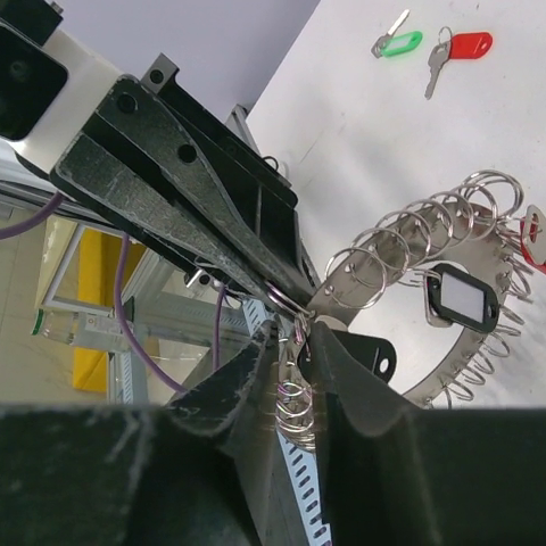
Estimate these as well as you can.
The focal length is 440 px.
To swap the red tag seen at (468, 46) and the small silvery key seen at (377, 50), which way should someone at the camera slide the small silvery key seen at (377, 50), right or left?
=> right
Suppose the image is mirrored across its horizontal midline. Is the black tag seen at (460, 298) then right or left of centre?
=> right
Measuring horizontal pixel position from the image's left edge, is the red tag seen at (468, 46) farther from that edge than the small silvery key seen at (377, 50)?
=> yes
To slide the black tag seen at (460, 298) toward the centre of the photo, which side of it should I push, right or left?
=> right
